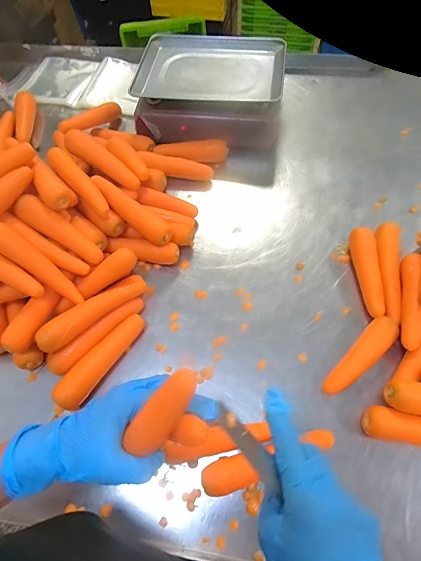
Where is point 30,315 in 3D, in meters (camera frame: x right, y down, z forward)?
(-0.281, 0.055, 0.511)

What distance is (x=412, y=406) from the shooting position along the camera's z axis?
1.424 ft

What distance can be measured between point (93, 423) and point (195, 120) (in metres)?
0.652

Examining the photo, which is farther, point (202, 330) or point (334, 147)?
point (334, 147)

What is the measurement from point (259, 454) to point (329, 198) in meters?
0.577

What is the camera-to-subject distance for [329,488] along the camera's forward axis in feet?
0.788

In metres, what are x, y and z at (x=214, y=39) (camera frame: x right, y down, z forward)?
(0.009, -0.584, 0.793)

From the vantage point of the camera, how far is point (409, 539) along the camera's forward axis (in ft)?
1.360

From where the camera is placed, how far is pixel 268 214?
681 millimetres

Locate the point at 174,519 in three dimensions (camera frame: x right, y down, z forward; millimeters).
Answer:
(-48, 317, 434)

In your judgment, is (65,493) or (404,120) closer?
(65,493)

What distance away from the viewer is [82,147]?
0.627 meters

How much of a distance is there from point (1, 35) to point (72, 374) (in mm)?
1112

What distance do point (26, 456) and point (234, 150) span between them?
686mm

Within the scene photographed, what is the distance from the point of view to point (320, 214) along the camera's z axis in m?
0.672

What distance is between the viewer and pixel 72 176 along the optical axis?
1.945ft

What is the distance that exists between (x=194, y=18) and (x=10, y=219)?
151.9 cm

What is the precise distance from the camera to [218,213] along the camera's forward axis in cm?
69.4

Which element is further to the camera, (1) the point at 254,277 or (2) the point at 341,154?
(2) the point at 341,154

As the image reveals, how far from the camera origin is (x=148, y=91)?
2.369 feet

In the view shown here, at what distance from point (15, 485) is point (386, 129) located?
0.931m

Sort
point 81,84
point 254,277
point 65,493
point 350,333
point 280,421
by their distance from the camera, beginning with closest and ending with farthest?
point 280,421 < point 65,493 < point 350,333 < point 254,277 < point 81,84

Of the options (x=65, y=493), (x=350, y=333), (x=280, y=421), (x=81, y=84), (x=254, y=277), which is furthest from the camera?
(x=81, y=84)
